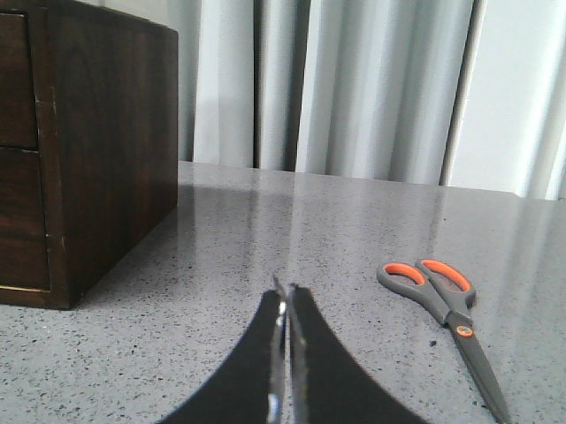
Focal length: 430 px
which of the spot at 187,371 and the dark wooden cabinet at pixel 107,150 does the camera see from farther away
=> the dark wooden cabinet at pixel 107,150
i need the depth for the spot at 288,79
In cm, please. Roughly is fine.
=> about 72 cm
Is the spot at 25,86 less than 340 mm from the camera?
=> yes
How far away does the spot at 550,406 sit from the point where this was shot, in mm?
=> about 253 mm
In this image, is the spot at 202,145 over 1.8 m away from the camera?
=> no
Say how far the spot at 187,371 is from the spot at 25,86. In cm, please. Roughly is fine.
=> about 20 cm
